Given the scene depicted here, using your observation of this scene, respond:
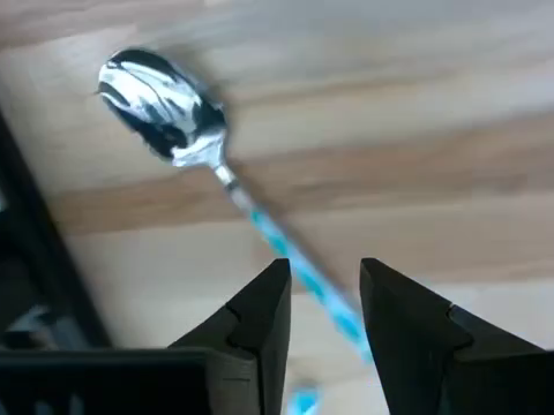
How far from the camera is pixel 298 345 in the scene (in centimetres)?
20.5

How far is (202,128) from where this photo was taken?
0.154 m

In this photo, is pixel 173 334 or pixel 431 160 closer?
pixel 431 160

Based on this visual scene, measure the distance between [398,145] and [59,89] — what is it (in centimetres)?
14.8

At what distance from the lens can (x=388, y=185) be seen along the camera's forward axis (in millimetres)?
156

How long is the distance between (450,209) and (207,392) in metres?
0.145

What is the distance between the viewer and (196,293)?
0.202 m

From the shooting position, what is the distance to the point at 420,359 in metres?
0.066

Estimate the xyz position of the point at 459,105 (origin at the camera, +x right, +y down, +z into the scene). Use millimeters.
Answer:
(69, -38, 138)

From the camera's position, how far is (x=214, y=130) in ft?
0.507

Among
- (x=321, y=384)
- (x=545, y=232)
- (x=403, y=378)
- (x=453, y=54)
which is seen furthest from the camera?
(x=321, y=384)

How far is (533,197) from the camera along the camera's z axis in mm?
147

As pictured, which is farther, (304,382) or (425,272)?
(304,382)

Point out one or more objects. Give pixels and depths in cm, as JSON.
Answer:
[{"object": "teal-handled shiny spoon", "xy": [167, 103], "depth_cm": 15.0}]

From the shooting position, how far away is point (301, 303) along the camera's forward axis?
19.2 centimetres

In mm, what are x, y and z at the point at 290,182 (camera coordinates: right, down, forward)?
(6, -11, 165)

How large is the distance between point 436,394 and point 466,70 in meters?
0.116

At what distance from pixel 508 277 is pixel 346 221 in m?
0.077
